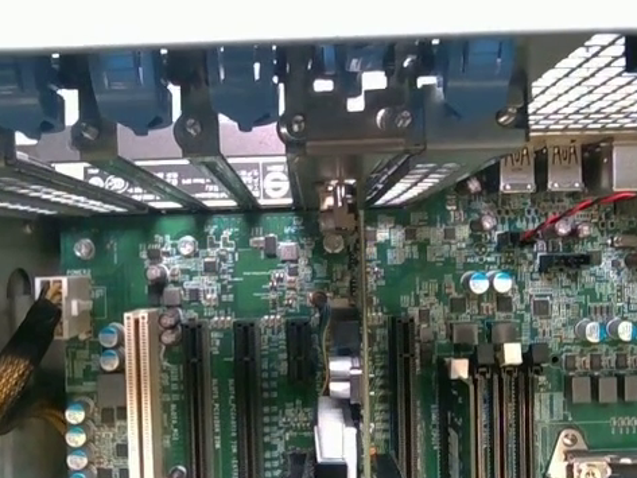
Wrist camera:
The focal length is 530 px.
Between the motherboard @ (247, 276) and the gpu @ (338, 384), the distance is 2.9in.
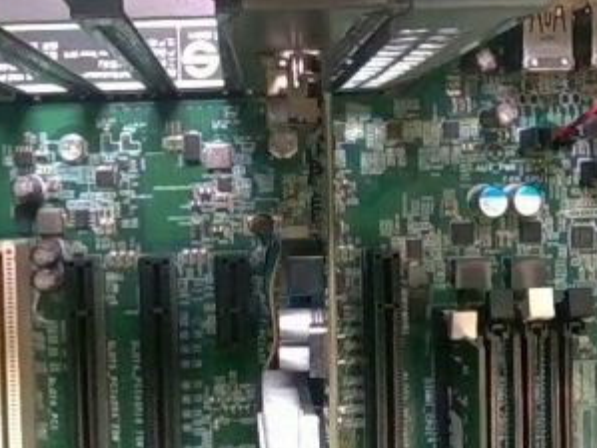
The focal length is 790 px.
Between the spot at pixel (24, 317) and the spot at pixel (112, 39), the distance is 4.2in.
